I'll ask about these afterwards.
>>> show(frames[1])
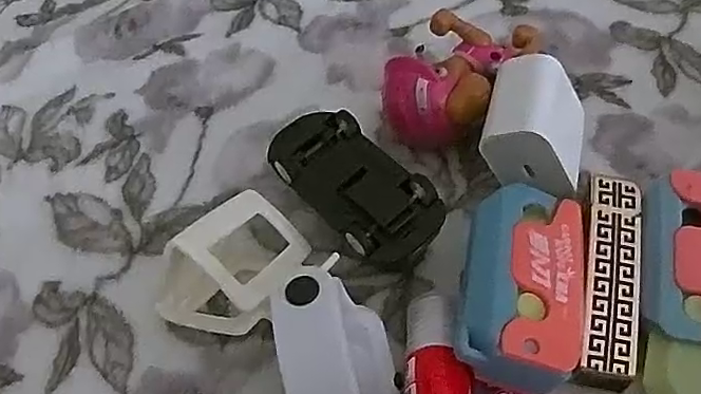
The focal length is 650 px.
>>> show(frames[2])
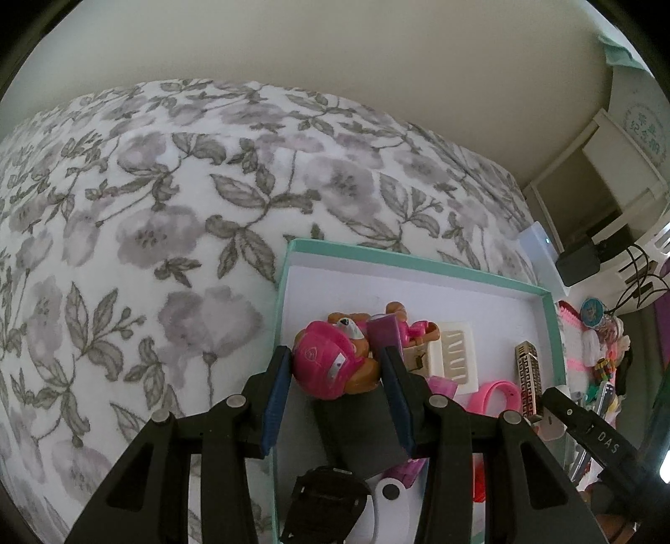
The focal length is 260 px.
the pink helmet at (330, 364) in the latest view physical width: 3 cm.
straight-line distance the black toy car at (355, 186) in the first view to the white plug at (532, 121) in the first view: 6 cm.
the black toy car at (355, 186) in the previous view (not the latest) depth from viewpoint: 22 cm.
